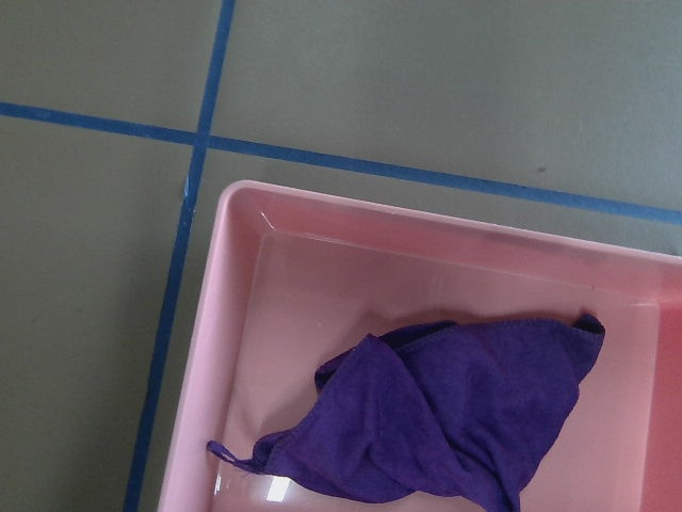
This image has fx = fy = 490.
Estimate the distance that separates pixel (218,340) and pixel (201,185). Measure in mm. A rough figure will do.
134

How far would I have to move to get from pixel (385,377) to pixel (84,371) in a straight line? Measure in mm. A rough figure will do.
217

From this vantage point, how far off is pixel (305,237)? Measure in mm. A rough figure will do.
369

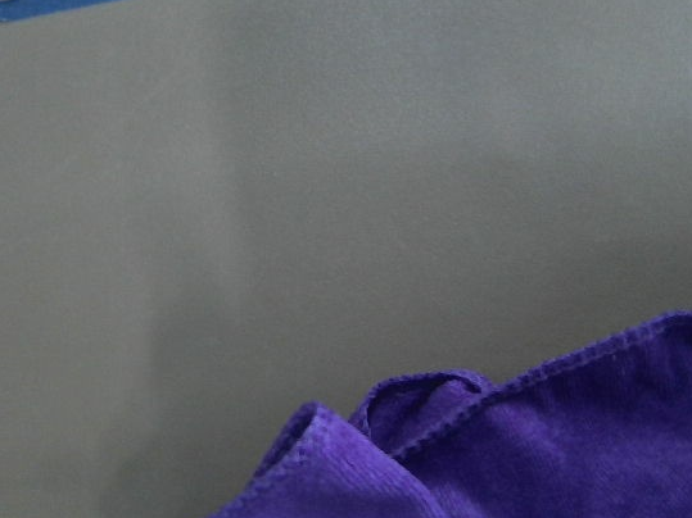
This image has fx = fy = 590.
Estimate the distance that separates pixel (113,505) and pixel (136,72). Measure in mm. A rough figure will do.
162

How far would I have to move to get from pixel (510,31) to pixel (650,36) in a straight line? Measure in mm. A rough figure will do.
47

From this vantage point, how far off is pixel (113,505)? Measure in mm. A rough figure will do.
220

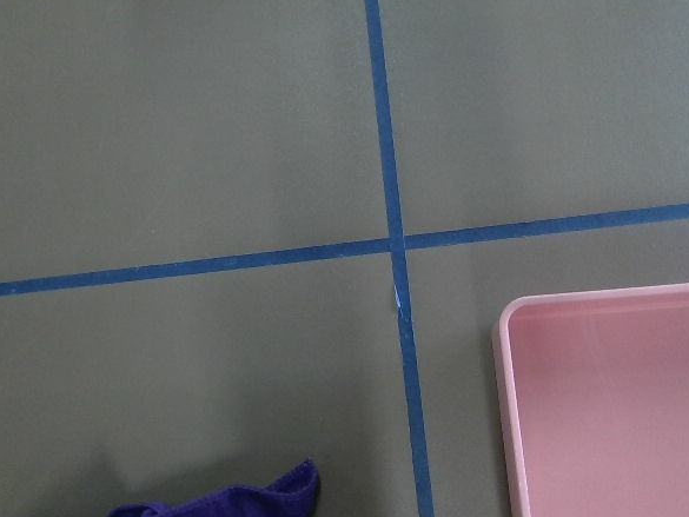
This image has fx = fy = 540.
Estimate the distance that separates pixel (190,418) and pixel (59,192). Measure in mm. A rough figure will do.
199

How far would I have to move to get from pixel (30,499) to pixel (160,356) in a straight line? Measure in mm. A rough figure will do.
139

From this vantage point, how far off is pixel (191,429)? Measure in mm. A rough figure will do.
388

